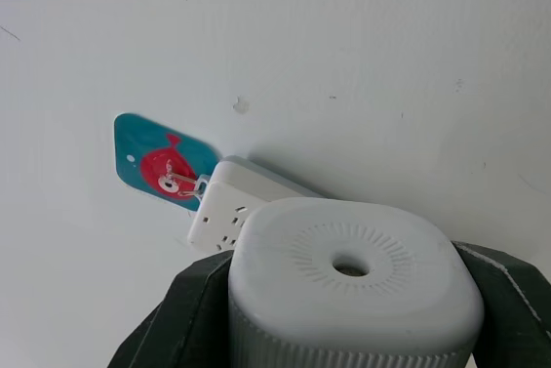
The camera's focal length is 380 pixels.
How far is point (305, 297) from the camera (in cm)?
7.2
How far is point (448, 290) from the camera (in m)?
0.077
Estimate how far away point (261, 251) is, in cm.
8.3
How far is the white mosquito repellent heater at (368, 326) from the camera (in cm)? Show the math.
Actual size ≈ 4.8 cm
Edge pixels: (230, 324), (479, 329)
Size in pixels = √((479 - 230)² + (329 - 324)²) = 249 px
Distance = focal length × actual size / size in pixels = 380 × 4.8 / 249 = 7.3 cm
